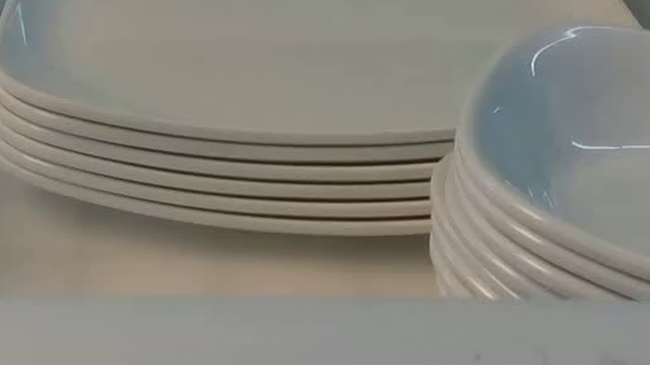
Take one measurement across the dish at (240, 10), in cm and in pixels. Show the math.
Real span ≈ 23.2 cm
Edges: (4, 8), (627, 10)
Span in the image = √((627 − 4)² + (10 − 8)²) = 623 px
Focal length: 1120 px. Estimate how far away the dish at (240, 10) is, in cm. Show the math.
Distance = focal length × real span ÷ span in the image = 1120 × 23.2 ÷ 623 = 41.7 cm
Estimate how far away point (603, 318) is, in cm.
14.8
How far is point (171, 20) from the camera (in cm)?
45.2
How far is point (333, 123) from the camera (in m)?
0.383
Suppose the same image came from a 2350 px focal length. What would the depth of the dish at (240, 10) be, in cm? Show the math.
Distance = focal length × real span ÷ span in the image = 2350 × 23.2 ÷ 623 = 87.5 cm
